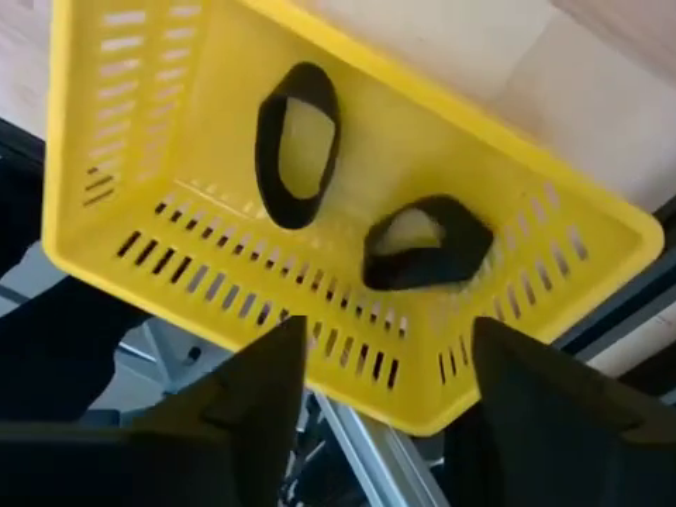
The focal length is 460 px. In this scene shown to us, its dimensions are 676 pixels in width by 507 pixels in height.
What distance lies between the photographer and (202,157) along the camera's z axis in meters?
0.18

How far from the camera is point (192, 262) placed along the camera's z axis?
0.576ft

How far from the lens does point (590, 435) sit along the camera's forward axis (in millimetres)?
61

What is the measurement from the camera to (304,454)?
1.082 ft

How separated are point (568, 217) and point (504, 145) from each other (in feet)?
0.17

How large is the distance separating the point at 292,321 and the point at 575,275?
81mm

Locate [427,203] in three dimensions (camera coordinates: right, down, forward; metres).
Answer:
(0.033, -0.019, 0.171)

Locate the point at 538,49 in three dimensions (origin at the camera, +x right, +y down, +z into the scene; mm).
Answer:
(61, -62, 138)

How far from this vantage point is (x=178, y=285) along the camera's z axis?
0.17 meters

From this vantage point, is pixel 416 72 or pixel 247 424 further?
pixel 416 72

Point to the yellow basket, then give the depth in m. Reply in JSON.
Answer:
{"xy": [148, 268], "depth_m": 0.166}

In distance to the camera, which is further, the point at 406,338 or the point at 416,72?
the point at 406,338

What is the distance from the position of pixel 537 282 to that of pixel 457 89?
68 mm

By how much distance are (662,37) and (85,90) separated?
0.16 m

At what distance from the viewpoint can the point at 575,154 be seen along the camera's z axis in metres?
0.15

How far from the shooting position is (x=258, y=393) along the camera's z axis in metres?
0.07

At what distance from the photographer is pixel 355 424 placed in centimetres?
17.7

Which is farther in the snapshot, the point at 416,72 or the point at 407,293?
the point at 407,293
